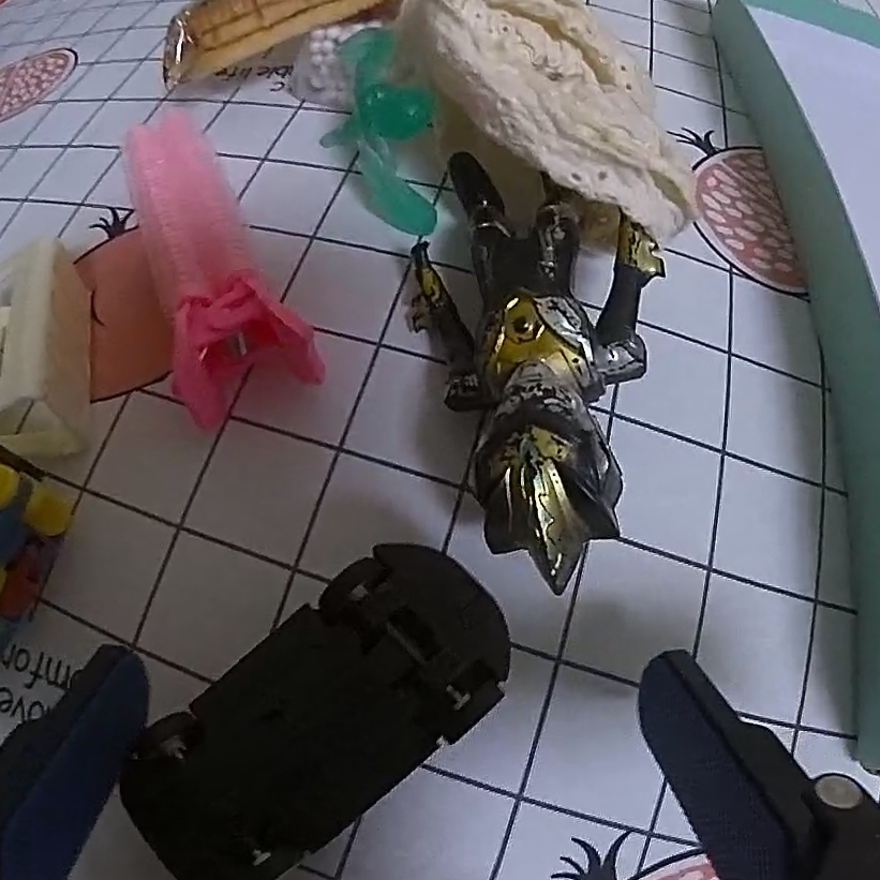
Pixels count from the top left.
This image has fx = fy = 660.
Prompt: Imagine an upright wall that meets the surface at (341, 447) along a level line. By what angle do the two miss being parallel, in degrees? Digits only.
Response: 90

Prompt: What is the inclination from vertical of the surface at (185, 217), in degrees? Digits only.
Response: 88

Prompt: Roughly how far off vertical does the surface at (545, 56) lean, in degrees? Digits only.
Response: 63

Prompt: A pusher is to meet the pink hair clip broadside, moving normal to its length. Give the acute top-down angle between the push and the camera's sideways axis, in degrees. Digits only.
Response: 23

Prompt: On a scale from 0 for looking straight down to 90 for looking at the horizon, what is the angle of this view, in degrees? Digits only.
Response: 25

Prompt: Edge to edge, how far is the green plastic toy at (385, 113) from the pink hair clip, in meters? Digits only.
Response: 0.028

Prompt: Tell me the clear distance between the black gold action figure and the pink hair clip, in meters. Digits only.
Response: 0.027

